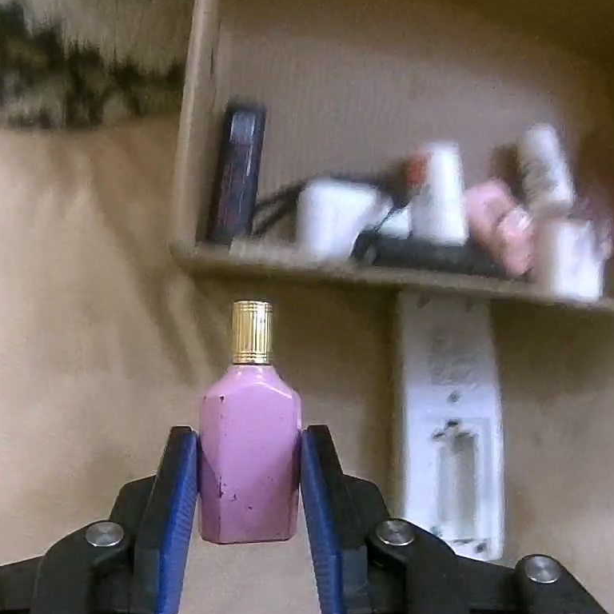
the beige cushion located at 30,375 is the destination; in depth from the camera, the pink bottle goes farther
Relative to the furry grey-and-white throw, the cardboard box located at 414,7 is on the right in the image.
direction to move the pink bottle to reach the beige cushion located at 30,375, left or right: left
Camera depth of the cardboard box located at 414,7 relative to the pink bottle: farther.
In this shot, the vertical image direction of the furry grey-and-white throw with respect to the beige cushion located at 30,375 is up.
In this shot, the vertical image direction of the cardboard box located at 414,7 with respect to the beige cushion located at 30,375 is up.
toward the furry grey-and-white throw, the camera-relative depth direction for the pink bottle: farther
